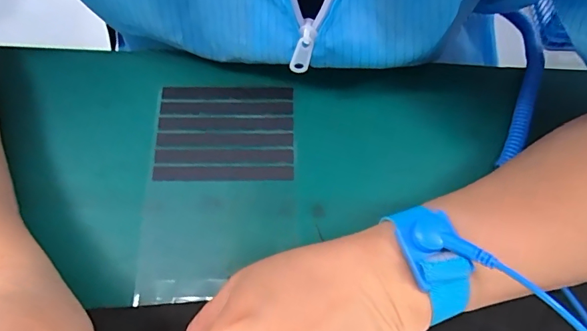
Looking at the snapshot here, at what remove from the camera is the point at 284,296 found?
20.4 cm

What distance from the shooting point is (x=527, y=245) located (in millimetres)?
218

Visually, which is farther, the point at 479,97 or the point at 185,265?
the point at 479,97

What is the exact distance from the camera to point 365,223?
279 mm

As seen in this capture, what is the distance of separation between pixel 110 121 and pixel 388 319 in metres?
0.22

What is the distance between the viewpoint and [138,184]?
28.6 centimetres

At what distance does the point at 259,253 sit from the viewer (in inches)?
10.84

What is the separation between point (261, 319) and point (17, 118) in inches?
8.51

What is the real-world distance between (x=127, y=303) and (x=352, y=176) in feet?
0.52

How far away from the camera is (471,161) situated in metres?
0.30

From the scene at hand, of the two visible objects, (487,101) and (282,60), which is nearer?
(282,60)

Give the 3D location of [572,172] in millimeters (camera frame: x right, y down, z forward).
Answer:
(140, 4, 221)

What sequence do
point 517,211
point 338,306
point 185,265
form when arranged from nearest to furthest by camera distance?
point 338,306 < point 517,211 < point 185,265

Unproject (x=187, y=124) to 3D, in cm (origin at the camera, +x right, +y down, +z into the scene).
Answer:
(-7.2, -2.8, 30.8)

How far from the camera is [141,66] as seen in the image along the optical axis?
1.069 feet

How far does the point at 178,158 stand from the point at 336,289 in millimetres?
145

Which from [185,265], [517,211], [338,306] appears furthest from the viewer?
[185,265]

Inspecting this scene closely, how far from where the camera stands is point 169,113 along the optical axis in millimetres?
309

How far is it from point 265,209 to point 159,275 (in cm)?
7.4

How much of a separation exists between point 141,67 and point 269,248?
161mm

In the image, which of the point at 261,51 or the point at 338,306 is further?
the point at 261,51

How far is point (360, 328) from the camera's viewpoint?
199mm

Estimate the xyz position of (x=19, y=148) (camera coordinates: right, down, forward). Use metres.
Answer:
(-0.172, -0.011, 0.284)
